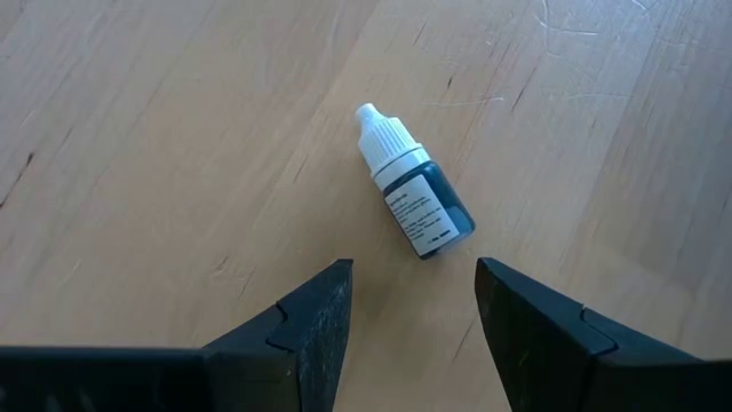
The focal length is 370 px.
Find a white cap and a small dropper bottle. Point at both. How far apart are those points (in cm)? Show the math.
White cap: at (387, 142), depth ≈ 11.2 cm
Small dropper bottle: at (430, 213), depth ≈ 11.0 cm
Offset in the image plane ≈ 2.5 cm
Depth offset = 11.2 − 11.0 = 0.2 cm
Straight-line distance = √(offset in the image plane² + depth offset²) = √(2.5² + 0.2²) = 2.5 cm
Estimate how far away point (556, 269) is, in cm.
13.0
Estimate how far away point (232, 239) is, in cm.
11.7
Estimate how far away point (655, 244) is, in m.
0.138
